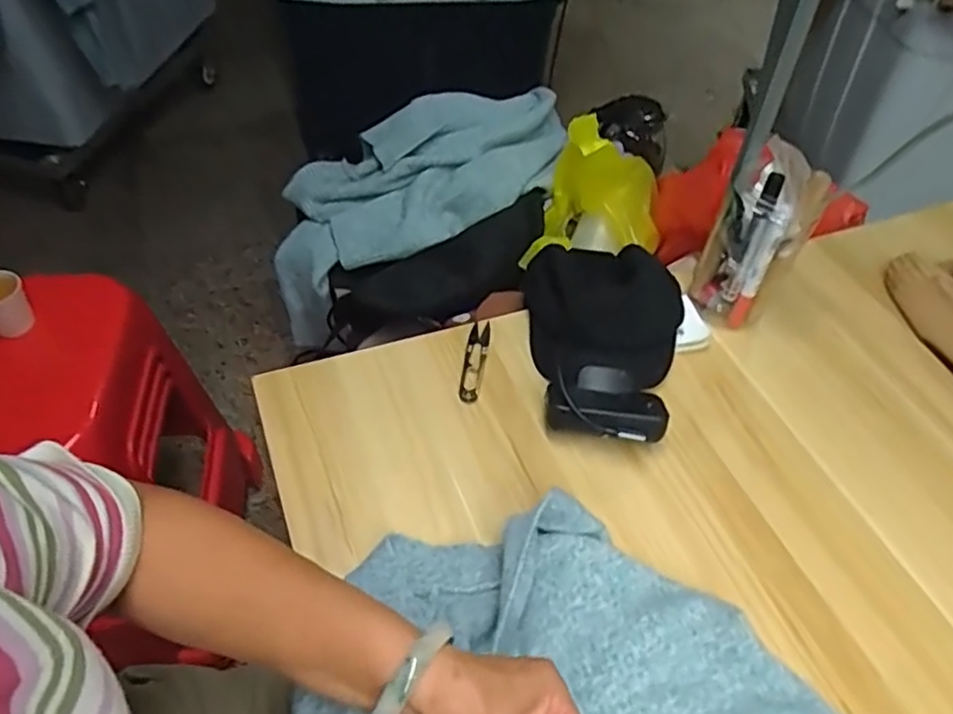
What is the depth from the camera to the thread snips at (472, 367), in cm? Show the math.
Edge pixels: (485, 323), (468, 403)
True size across the line of sight ≈ 8.0 cm
Size in the image = sqrt((485 - 468)^2 + (403 - 323)^2) = 82 px
Focal length ≈ 650 px
Depth = focal length * true size / size in the image = 650 * 8.0 / 82 = 63.4 cm
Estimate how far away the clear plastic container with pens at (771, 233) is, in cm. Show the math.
Edge pixels: (801, 152), (701, 307)
True size across the line of sight ≈ 18.3 cm
Size in the image = sqrt((801 - 701)^2 + (307 - 152)^2) = 184 px
Depth = focal length * true size / size in the image = 650 * 18.3 / 184 = 64.6 cm
